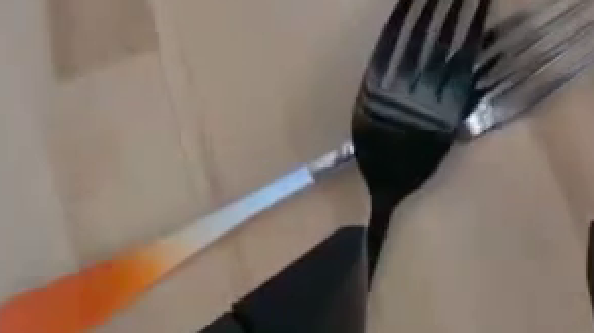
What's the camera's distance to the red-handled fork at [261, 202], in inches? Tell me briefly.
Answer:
The red-handled fork at [261, 202] lies at roughly 6.4 in from the camera.
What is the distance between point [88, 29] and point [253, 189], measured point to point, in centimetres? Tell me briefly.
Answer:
The actual distance between point [88, 29] and point [253, 189] is close to 6.3 cm.
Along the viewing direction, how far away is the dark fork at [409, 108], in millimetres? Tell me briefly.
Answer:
The dark fork at [409, 108] has a depth from the camera of 144 mm.
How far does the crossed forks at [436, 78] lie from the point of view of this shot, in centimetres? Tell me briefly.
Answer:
From where the picture was taken, the crossed forks at [436, 78] is about 14.4 cm away.
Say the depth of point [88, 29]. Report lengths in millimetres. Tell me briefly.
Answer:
The camera is separated from point [88, 29] by 183 mm.
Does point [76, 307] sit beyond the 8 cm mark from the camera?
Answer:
Yep.
